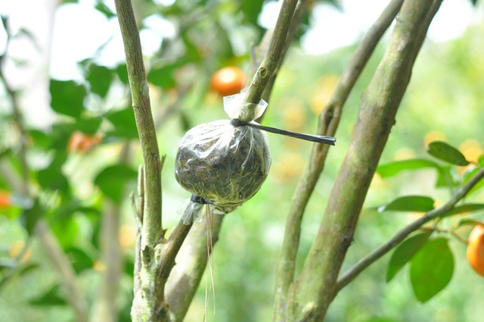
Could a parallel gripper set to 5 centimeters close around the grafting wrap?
no
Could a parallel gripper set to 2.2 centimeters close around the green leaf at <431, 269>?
no
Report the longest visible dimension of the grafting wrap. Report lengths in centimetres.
11.1
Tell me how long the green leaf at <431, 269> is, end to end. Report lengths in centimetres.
6.9
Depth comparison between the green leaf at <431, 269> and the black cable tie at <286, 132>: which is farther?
green leaf
